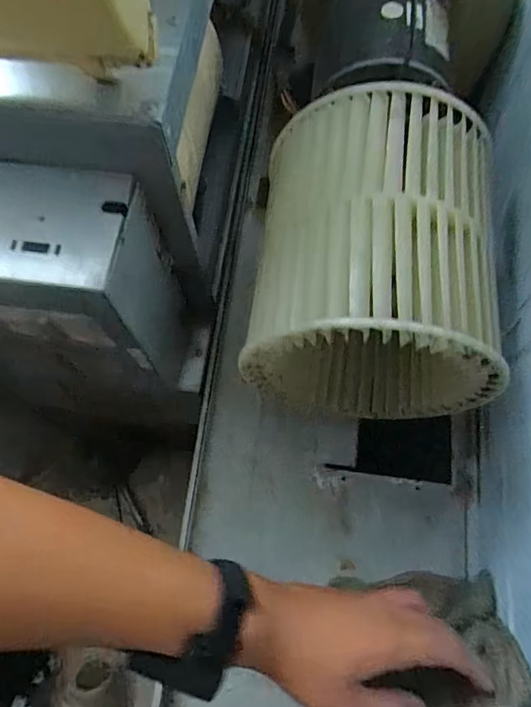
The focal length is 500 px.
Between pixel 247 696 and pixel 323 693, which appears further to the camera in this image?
pixel 247 696

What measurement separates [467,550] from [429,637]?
7.65 inches

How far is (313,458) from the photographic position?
545mm

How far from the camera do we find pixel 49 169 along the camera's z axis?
0.395 m

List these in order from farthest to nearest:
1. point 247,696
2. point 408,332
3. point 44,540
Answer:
point 247,696, point 408,332, point 44,540

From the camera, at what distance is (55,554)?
0.912 feet

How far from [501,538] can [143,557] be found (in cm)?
35.5

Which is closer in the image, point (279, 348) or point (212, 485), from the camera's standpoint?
point (279, 348)

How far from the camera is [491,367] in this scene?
0.350 m

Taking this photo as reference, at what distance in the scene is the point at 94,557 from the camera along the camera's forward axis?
0.956 ft

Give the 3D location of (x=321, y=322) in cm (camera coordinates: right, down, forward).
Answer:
(3.6, -2.0, 32.0)

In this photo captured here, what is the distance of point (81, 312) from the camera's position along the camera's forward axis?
0.399 m

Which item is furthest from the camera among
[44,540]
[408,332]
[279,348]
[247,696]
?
[247,696]

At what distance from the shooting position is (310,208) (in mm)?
380

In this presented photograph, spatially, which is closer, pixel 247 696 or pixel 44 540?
pixel 44 540

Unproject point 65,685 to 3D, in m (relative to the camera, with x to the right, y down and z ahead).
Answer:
(-0.364, 0.604, 0.901)

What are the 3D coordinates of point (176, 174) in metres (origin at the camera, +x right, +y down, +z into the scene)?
(-0.072, -0.146, 0.403)

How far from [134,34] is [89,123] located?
0.068 m

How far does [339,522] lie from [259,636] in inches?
8.34

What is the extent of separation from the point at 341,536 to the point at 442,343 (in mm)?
282

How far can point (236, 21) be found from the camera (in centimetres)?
79.3

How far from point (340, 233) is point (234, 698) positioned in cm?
45.1

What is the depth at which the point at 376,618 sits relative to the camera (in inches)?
13.71
